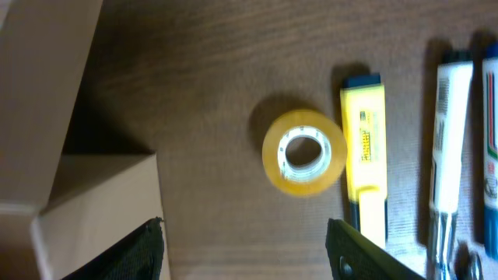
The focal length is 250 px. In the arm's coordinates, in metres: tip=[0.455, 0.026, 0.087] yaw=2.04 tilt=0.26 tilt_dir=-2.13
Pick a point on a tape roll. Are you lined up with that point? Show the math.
Tape roll: pixel (303, 180)
Spot straight below the gripper: (263, 166)
Gap right in the picture: about 0.028 m
Gap up in the picture: about -0.007 m
Picture right, in the arm's axes = (cos(yaw), sin(yaw)) = (cos(2.04), sin(2.04)) = (-0.452, 0.892)
Picture up, in the arm's axes = (-sin(yaw), cos(yaw)) = (-0.892, -0.452)
Move = gap right * picture right + gap up * picture up = 0.028 * (-0.452, 0.892) + (-0.007) * (-0.892, -0.452) = (-0.006, 0.028) m
New position = tip + move = (0.455, 0.026) + (-0.006, 0.028) = (0.449, 0.054) m
Length of the move = sqrt((-0.006)^2 + 0.028^2) = 0.029 m
Lined up (within 0.02 m)? 0.029 >= 0.02, so no
